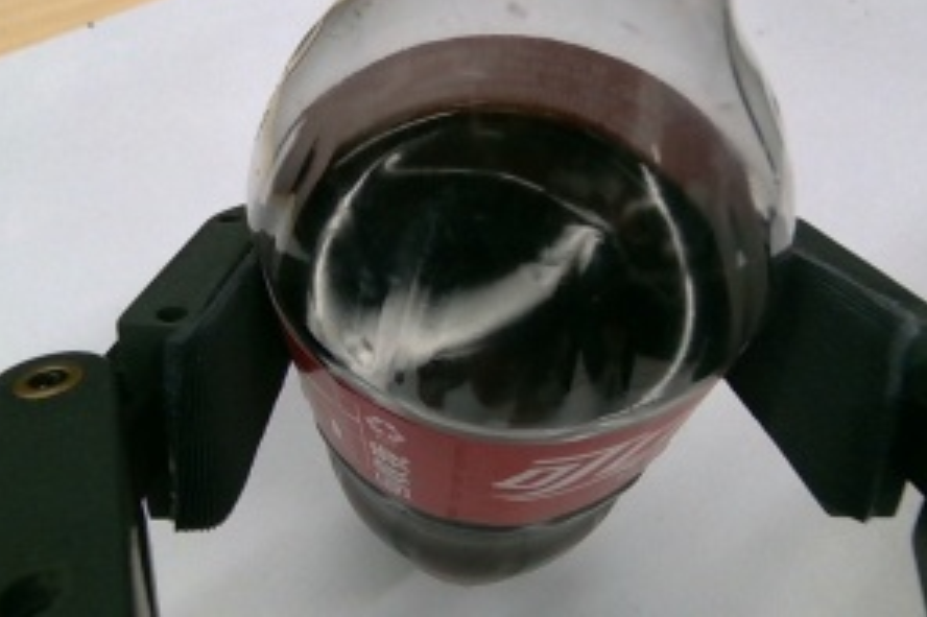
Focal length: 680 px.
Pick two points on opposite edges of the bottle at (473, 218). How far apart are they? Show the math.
Real size ≈ 6.5 cm
Endpoints: (251, 211), (790, 229)
Size in pixels = sqrt((790 - 251)^2 + (229 - 211)^2) = 539 px
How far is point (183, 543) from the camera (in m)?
0.167
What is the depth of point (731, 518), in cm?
18.1
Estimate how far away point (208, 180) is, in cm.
22.9
